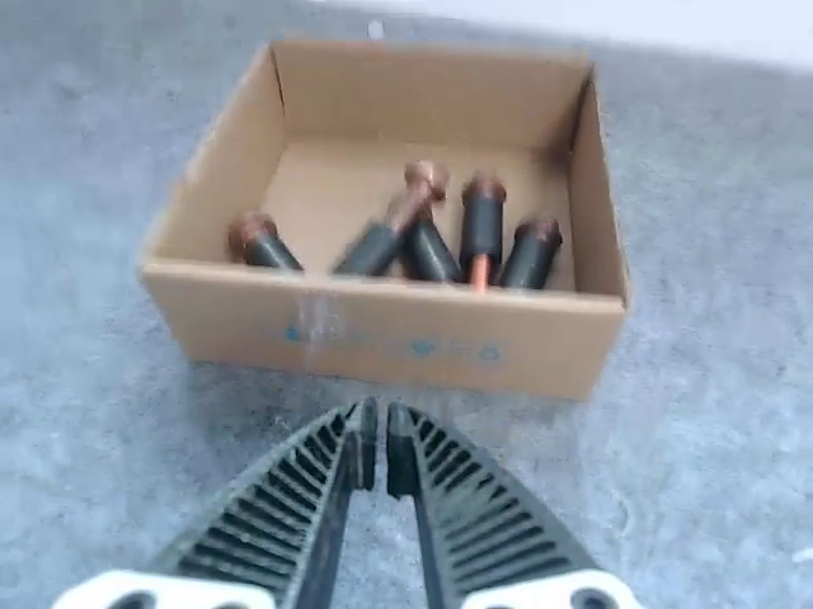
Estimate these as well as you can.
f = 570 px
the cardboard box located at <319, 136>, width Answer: 15.7 cm
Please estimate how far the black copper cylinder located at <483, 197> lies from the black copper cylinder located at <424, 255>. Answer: 4.4 cm
